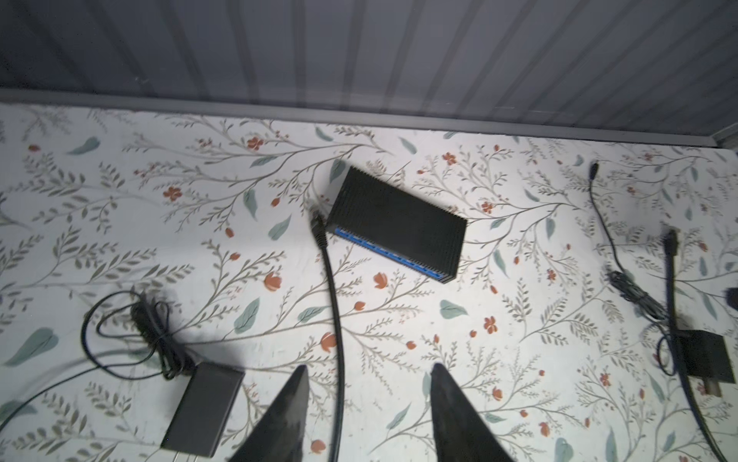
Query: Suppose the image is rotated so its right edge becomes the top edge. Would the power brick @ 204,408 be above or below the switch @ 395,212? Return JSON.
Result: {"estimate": "below"}
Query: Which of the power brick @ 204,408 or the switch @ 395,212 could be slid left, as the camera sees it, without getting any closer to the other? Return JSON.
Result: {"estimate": "the power brick"}
